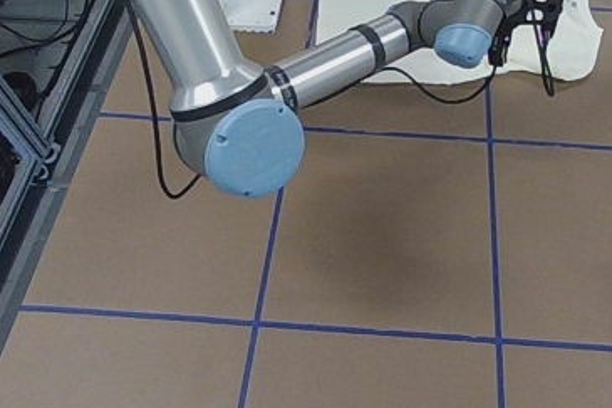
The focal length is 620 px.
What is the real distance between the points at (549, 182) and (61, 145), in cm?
181.7
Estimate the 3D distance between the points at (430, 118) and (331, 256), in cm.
36.4
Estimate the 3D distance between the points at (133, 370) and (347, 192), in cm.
46.7
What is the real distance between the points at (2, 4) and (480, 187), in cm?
223.9
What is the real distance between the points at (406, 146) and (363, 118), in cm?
11.4
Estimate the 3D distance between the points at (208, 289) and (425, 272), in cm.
37.2
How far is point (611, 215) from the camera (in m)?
1.146
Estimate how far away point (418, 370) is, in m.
0.981
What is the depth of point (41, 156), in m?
2.135
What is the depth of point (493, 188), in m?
1.178
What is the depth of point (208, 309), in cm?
103.7
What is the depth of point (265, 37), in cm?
140.0
